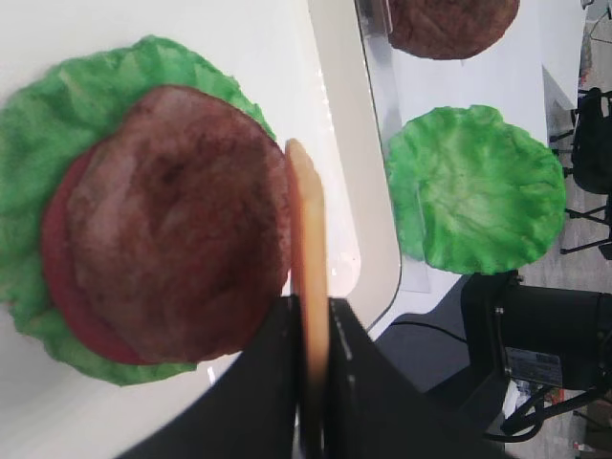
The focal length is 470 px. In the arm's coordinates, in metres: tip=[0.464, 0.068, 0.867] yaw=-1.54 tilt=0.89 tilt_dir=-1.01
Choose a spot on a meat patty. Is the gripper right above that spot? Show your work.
Meat patty: at (177, 215)
Spot straight below the gripper: (206, 298)
Gap right in the image ≈ -0.011 m
Gap up in the image ≈ 0.026 m
Image right, in the arm's axes = (cos(yaw), sin(yaw)) = (cos(-1.54), sin(-1.54)) = (0.031, -1.000)
Image up, in the arm's axes = (-sin(yaw), cos(yaw)) = (1.000, 0.031)
Move = gap right × image right + gap up × image up = -0.011 × (0.031, -1.000) + 0.026 × (1.000, 0.031) = (0.026, 0.012) m
New position = tip + move = (0.464, 0.068) + (0.026, 0.012) = (0.490, 0.080) m
Distance to move = √(0.026² + 0.012²) = 0.029 m
Lined up (within 0.02 m)? 0.029 ≥ 0.02, so no
